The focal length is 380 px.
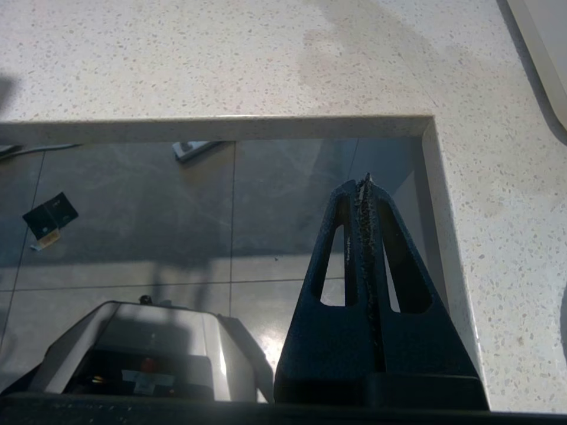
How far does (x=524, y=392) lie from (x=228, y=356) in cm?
69.6

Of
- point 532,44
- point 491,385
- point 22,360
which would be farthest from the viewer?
point 22,360

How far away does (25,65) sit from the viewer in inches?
14.25

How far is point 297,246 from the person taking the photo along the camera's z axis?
118.3 centimetres

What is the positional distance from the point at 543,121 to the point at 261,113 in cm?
26.0

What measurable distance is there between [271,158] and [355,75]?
0.955 meters

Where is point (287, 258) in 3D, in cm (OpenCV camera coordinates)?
(1.5, 14.0, 117.0)

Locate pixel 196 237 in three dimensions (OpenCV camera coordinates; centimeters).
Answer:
(-26.1, 7.6, 120.8)

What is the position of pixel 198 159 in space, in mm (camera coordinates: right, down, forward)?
(-279, -176, 1309)

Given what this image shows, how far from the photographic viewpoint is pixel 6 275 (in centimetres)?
119.4

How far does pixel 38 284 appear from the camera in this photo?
1.180 metres

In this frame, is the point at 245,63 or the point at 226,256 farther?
the point at 226,256

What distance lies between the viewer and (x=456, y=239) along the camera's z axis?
0.300m

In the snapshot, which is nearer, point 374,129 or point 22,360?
point 374,129

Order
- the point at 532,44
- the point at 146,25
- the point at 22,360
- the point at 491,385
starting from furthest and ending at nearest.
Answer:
the point at 22,360 > the point at 146,25 > the point at 532,44 > the point at 491,385

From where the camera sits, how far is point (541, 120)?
0.332 m

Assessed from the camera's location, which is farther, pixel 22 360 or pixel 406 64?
pixel 22 360

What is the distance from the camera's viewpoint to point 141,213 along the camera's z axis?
1245mm

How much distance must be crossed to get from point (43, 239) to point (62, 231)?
0.184 feet

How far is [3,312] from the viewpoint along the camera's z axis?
1.156 meters

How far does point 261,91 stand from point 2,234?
1.226 m

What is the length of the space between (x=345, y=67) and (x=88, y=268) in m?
1.087

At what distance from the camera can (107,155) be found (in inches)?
52.18
